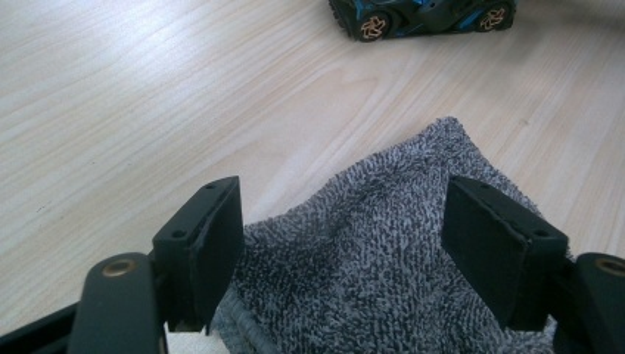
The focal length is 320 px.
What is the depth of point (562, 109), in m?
0.20
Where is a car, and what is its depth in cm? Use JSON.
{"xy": [373, 19], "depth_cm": 20.7}
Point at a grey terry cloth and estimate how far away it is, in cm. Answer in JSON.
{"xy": [350, 285], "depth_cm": 11.7}
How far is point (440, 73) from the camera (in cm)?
21.2
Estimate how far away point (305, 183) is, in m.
0.17
